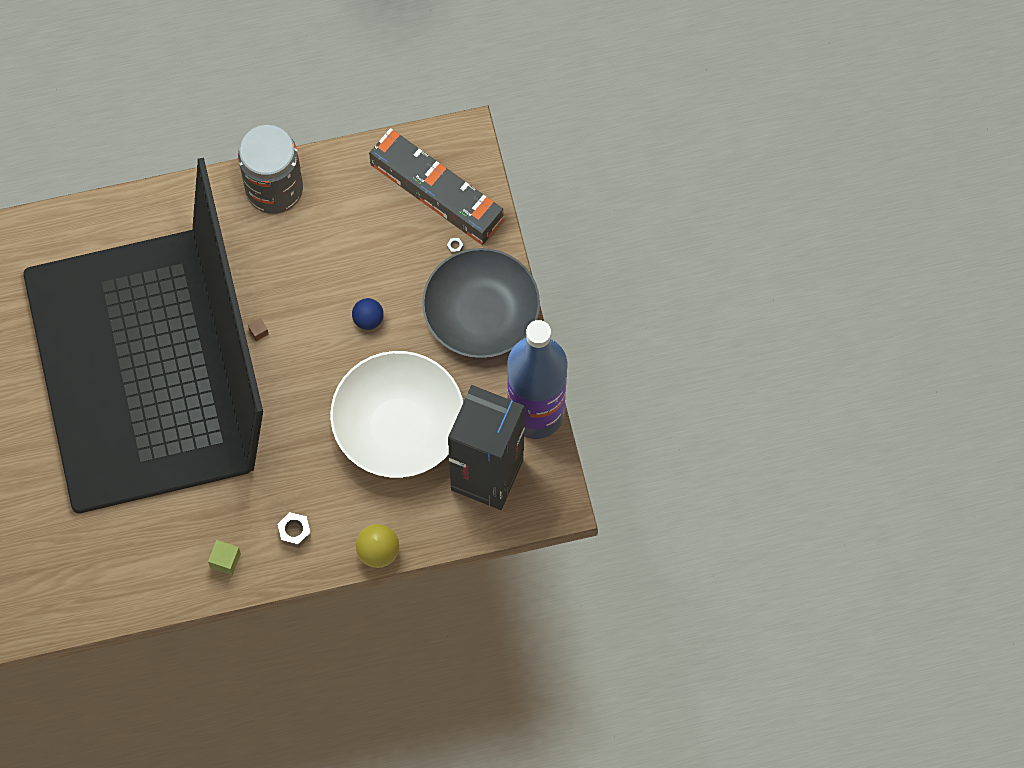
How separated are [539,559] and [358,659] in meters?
0.322

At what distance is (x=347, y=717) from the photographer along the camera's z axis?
415.1cm

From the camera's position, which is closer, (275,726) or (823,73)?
(275,726)

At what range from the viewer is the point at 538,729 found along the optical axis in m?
4.146

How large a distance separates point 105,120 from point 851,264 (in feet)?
4.104

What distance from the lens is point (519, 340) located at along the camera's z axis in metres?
3.612

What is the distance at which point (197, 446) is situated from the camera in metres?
3.579

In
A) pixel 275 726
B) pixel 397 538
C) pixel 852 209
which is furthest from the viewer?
pixel 852 209

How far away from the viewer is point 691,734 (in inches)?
163.15

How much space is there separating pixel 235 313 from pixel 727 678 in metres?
1.155

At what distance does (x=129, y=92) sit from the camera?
177.39 inches

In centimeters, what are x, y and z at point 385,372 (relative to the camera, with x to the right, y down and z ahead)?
(-16.8, -1.5, 360.3)

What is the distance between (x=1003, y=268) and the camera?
4.405 metres

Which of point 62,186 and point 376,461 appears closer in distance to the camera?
point 376,461

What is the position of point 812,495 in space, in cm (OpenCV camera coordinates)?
(47.4, 17.6, 427.4)

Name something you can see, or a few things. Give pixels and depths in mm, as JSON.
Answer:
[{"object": "box", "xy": [486, 447], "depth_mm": 3361}, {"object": "jar", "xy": [270, 169], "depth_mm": 3585}]

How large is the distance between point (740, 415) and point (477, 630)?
54.6 centimetres

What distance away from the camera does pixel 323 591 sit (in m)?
3.527
